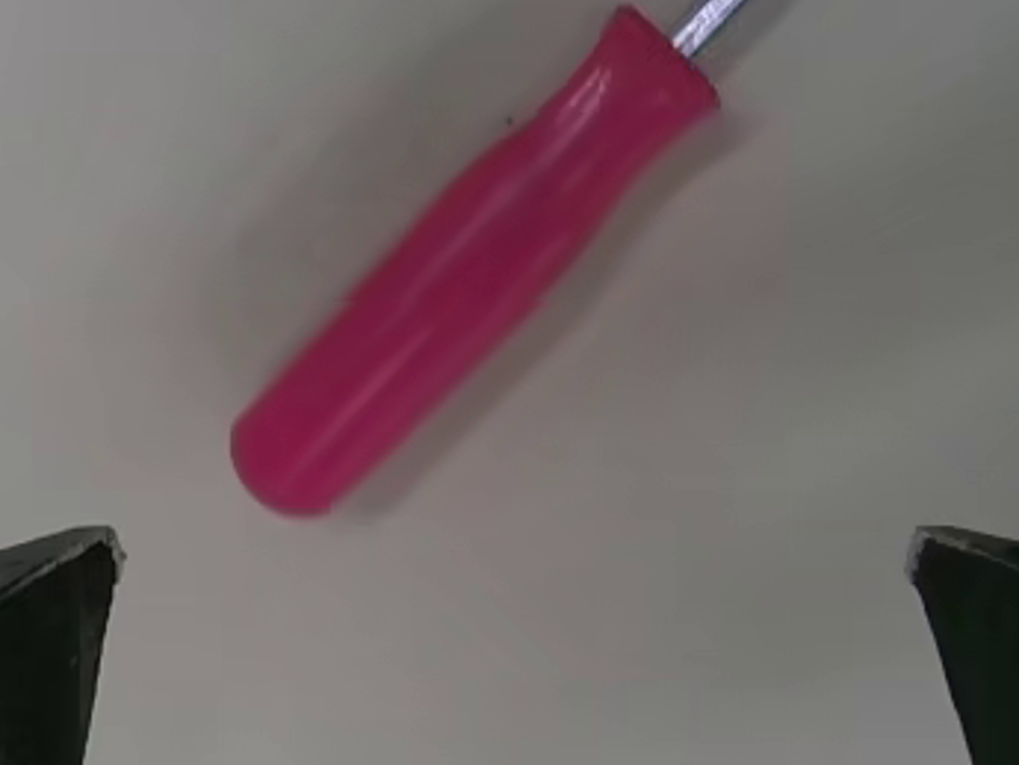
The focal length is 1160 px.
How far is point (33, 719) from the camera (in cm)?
8.0
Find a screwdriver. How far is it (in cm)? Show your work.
Pixel: (485, 252)
Edges: (573, 71), (660, 150)
Size in pixels = √((660 - 573)² + (150 - 71)²) = 118 px
Actual size ≈ 1.6 cm
Distance = focal length · actual size / size in pixels = 1160 · 1.6 / 118 = 15.7 cm
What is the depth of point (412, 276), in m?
0.163
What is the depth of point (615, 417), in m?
0.173
